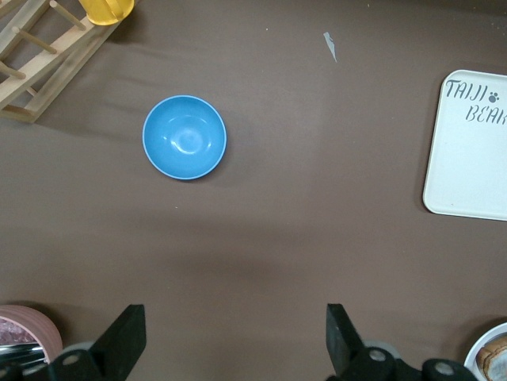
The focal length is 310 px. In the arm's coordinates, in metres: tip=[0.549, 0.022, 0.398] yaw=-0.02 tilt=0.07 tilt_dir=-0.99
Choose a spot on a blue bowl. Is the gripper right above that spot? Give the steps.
Blue bowl: pixel (184, 137)
Spot straight below the gripper: (241, 196)
Gap right in the picture ~ -0.097 m
Gap up in the picture ~ 0.107 m
Picture right, in the arm's axes = (cos(yaw), sin(yaw)) = (cos(-0.02), sin(-0.02)) = (1.000, -0.020)
Picture up, in the arm's axes = (-sin(yaw), cos(yaw)) = (0.020, 1.000)
Move = gap right * picture right + gap up * picture up = -0.097 * (1.000, -0.020) + 0.107 * (0.020, 1.000) = (-0.095, 0.109) m
Goal = tip + move = (0.549, 0.022) + (-0.095, 0.109) = (0.454, 0.131) m
Distance to move = sqrt((-0.095)**2 + 0.109**2) = 0.145 m
Lined up (within 0.02 m)? 0.145 >= 0.02, so no
